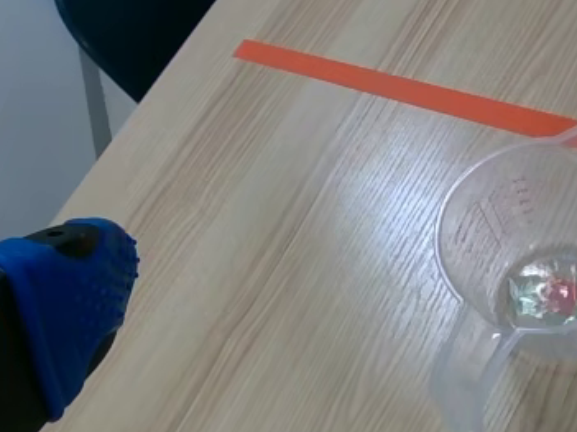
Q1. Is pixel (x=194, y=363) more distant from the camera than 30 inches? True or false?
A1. False.

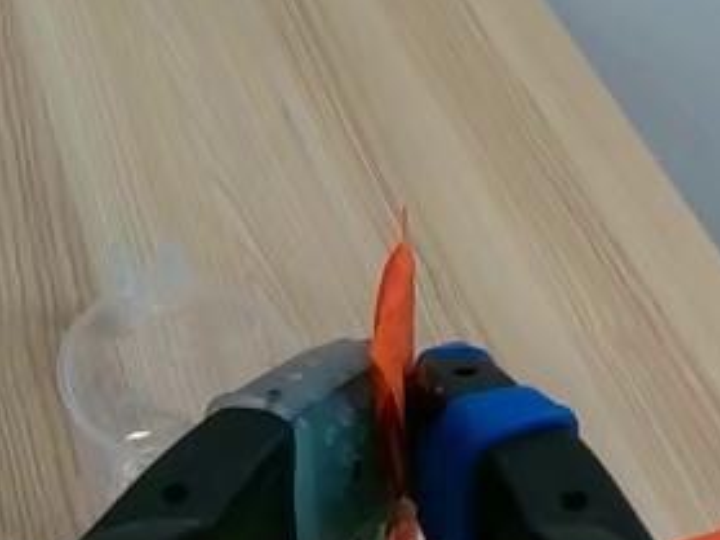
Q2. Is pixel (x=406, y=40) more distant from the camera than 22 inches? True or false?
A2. True.

